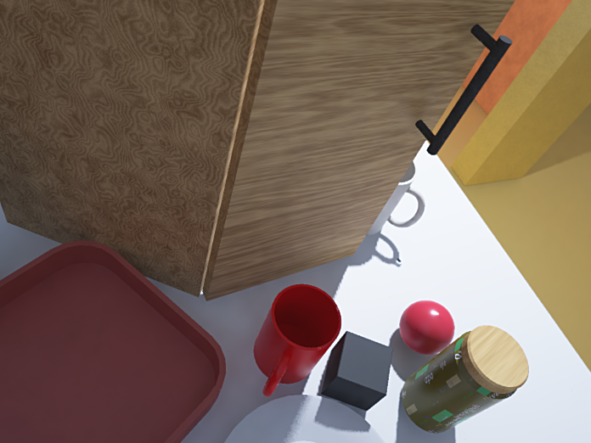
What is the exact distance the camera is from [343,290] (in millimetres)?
618

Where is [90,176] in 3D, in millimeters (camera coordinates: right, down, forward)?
(-194, -43, 448)

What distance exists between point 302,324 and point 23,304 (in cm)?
30.3

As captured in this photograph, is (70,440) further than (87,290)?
No

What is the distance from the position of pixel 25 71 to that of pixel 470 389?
47.2cm

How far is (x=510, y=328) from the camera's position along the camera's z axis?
25.68 inches

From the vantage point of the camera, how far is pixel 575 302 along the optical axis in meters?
1.64

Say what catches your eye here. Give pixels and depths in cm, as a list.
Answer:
- ball [426,327]: 54.4 cm
- jar [465,378]: 43.6 cm
- mug [301,326]: 55.6 cm
- block [357,371]: 49.0 cm

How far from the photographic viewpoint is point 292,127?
0.38 meters

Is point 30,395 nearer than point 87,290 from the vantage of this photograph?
Yes

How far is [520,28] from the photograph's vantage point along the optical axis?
2.04m

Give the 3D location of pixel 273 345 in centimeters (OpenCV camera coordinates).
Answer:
(-2.2, 12.6, 47.1)

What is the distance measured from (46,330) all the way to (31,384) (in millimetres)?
56

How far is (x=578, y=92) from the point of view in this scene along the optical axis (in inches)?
63.91

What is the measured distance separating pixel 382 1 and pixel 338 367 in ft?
1.14

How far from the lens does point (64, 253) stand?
516mm

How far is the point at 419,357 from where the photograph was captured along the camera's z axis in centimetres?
58.5
